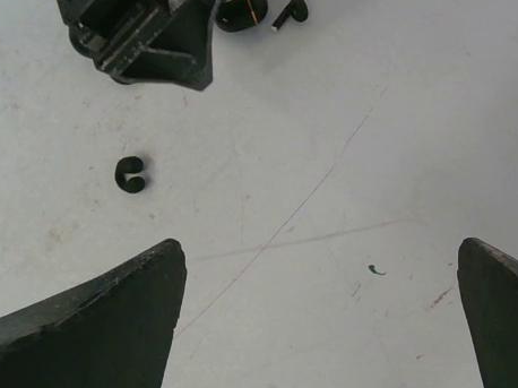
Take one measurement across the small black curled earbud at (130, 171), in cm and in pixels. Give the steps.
Physical size ≈ 2.6 cm
Edge pixels: (130, 156), (130, 192)
Apparent size = 192 − 156 = 36 px
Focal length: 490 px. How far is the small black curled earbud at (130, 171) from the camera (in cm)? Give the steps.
Distance = focal length × physical size / apparent size = 490 × 2.6 / 36 = 35.4 cm
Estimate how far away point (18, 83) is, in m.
0.376
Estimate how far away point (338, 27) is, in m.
0.378
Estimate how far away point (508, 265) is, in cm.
11.5
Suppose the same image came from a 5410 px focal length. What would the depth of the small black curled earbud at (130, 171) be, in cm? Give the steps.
Distance = focal length × physical size / apparent size = 5410 × 2.6 / 36 = 390.7 cm
